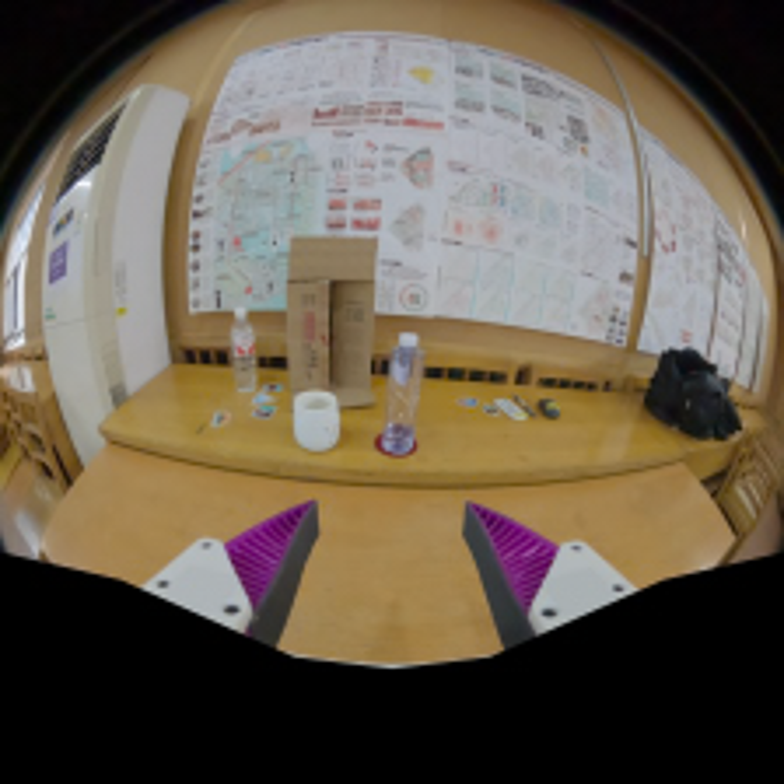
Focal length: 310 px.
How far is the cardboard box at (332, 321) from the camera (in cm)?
79.3
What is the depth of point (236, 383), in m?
0.764
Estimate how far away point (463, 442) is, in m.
0.662
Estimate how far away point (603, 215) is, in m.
0.761
